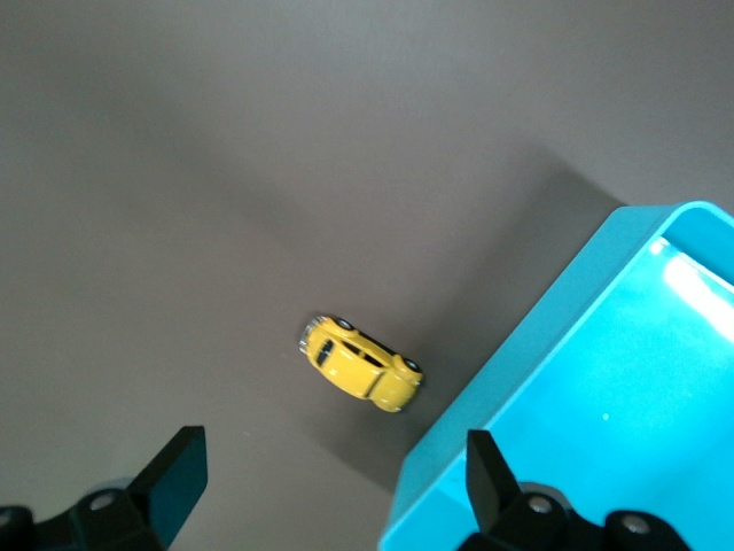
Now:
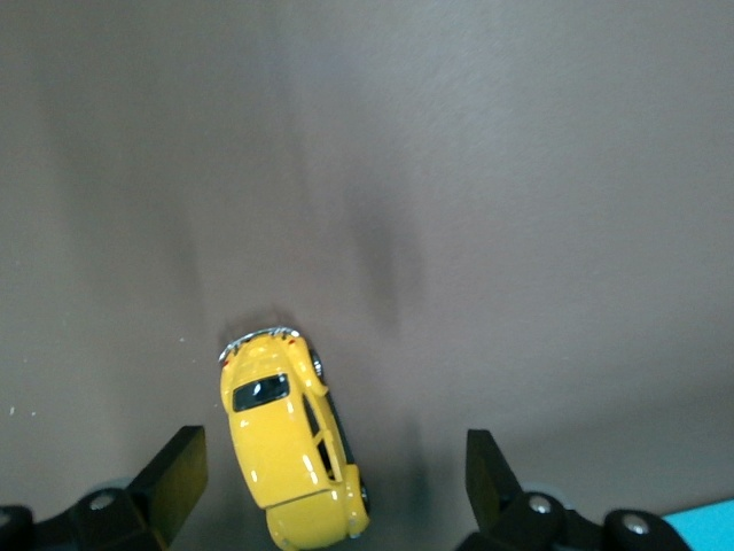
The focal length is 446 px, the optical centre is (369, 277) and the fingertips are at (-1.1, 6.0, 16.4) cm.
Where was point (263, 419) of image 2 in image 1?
[337, 364]
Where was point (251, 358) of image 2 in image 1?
[312, 341]
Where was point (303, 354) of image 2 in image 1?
[332, 324]
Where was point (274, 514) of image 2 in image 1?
[374, 398]
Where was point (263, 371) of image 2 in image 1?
[320, 343]
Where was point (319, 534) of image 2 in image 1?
[402, 394]
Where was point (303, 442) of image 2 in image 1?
[356, 361]
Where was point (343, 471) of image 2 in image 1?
[389, 360]
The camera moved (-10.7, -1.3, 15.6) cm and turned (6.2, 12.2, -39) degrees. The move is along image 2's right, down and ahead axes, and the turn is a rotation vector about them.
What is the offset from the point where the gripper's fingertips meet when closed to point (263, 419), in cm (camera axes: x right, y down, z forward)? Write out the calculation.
In image 1: (337, 364)
Lens distortion: small
Without the rotation = (337, 364) rotated by (-6.2, -12.2, 39) degrees = (175, 342)
Shift in x = 175 - 263 = -88 px
Pixels from centre = 175 - 369 = -194 px
Depth = (focal length · move right - pixels from centre · move ahead) / shift = (446 · (-10.7) - (-194) · 15.6) / (-88) = (-4772.2 - (-3026.4)) / (-88) = -1745.8 / (-88) = 19.8 cm
Right of the camera = (x - centre x) · depth / focal length = (263 - 369) · 19.8 / 446 = -4.7 cm
Down from the camera = (y - centre y) · depth / focal length = (419 - 277) · 19.8 / 446 = 6.3 cm
Offset = (right, down, depth) - fingertips = (-4.7, 6.3, 19.8) - (-1.1, 6.0, 16.4) = (-3.6, 0.3, 3.4) cm
If I closed now, would that point be between the fingertips? no
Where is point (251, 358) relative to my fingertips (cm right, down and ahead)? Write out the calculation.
In image 1: (312, 341)
Lens distortion: small
Without the rotation = (312, 341) rotated by (-6.2, -12.2, 39) degrees = (170, 306)
Shift in x = 170 - 251 = -81 px
Pixels from centre = 170 - 369 = -199 px
Depth = (focal length · move right - pixels from centre · move ahead) / shift = (446 · (-10.7) - (-199) · 15.6) / (-81) = (-4772.2 - (-3104.4)) / (-81) = -1667.8 / (-81) = 20.6 cm
Right of the camera = (x - centre x) · depth / focal length = (251 - 369) · 20.6 / 446 = -5.5 cm
Down from the camera = (y - centre y) · depth / focal length = (358 - 277) · 20.6 / 446 = 3.7 cm
Offset = (right, down, depth) - fingertips = (-5.5, 3.7, 20.6) - (-1.1, 6.0, 16.4) = (-4.4, -2.3, 4.2) cm
If I closed now, would that point be between the fingertips? no
